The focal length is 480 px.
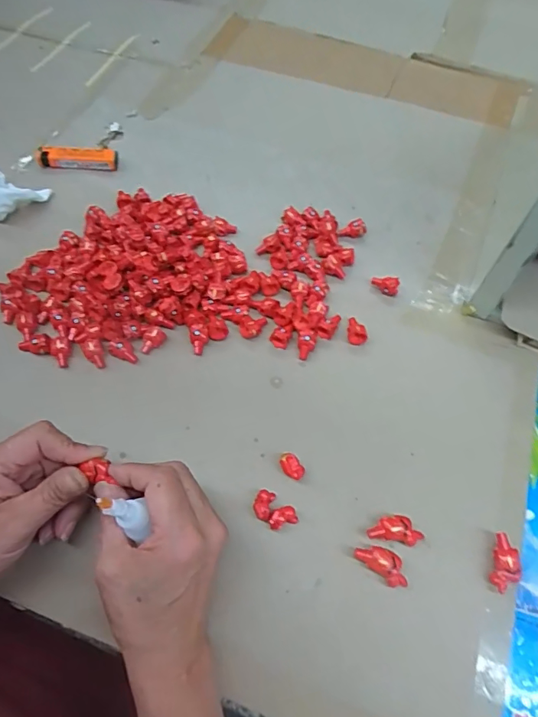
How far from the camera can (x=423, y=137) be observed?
0.548m

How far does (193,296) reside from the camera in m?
0.420

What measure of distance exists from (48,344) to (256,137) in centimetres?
30.5

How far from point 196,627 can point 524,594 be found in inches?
8.83

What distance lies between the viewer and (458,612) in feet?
1.058

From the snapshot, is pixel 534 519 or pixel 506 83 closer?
pixel 534 519

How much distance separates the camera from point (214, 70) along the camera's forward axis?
585 millimetres

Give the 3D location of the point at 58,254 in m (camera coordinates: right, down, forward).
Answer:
(-0.191, -0.095, 0.434)

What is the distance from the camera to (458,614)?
322 mm

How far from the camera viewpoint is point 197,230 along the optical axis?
0.461m

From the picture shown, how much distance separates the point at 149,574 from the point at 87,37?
2.129 ft

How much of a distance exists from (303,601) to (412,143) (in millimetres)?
483

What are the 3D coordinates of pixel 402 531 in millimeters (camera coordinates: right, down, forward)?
(95, 122, 336)

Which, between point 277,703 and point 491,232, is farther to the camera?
point 491,232

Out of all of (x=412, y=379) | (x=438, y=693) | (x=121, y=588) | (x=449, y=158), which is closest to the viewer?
(x=121, y=588)

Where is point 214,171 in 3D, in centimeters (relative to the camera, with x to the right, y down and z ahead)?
(-5.8, -20.0, 50.8)

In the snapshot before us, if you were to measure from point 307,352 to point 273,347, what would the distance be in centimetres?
2.9

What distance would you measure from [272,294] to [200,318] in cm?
7.1

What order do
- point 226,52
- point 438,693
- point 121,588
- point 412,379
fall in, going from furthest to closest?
point 226,52, point 412,379, point 438,693, point 121,588

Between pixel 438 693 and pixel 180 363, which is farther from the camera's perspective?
pixel 180 363

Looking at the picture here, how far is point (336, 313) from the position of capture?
426 mm

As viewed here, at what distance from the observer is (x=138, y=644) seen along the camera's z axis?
0.890 ft

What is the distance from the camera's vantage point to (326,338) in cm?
41.6
